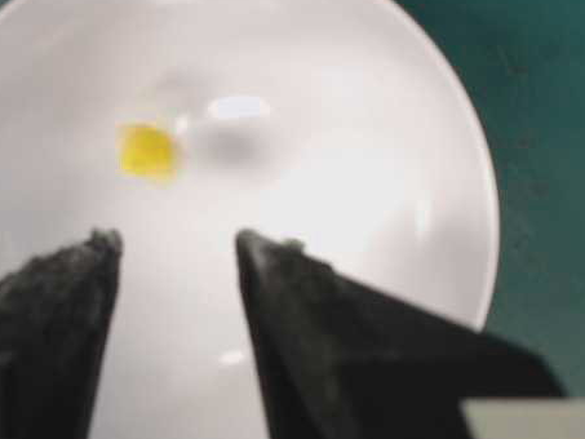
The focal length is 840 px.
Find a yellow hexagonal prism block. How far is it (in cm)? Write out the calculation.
Location: (146, 151)
Edge pixels: (122, 148), (177, 155)
Span in pixels = √((177 − 122)² + (155 − 148)²) = 55 px
True span ≈ 1.8 cm
Distance from the camera = focal length × true span / span in pixels = 840 × 1.8 / 55 = 27.5 cm
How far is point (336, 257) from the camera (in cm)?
27.1
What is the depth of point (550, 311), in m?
0.265
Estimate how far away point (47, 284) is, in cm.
11.8
